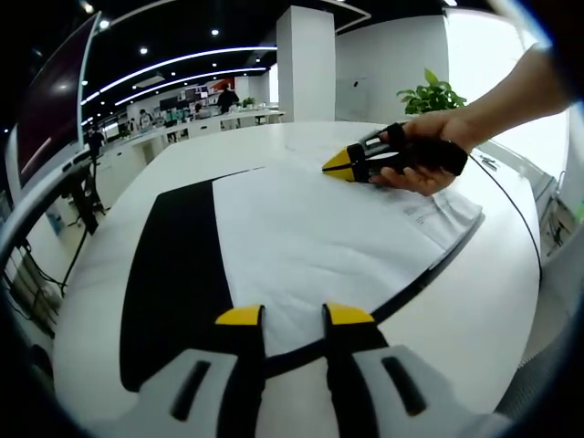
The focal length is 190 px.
More than 31 cm between the camera and the surface at (264, 251)?
(a) Yes
(b) No
Answer: b
Depth comparison between the surface at (263, 88) and the surface at (440, 219): which is farther?
(a) the surface at (263, 88)
(b) the surface at (440, 219)
Answer: a
Depth estimate for the surface at (340, 281), please.
(a) 13.9 cm
(b) 23.9 cm
Answer: a
Does the camera see the surface at (427, 186) at a greater distance than the surface at (320, 70)?
(a) Yes
(b) No
Answer: b
Please report the distance between the lens and the surface at (154, 182).
(a) 34.9 cm
(b) 51.8 cm
Answer: a
Taking depth into account, what's the distance between the surface at (427, 186) and the surface at (320, 70)?
(a) 635.3 cm
(b) 298.2 cm
Answer: b
need distance the surface at (264, 251) to the surface at (154, 182)
(a) 71.9 cm
(b) 18.0 cm
(c) 36.0 cm
Answer: c
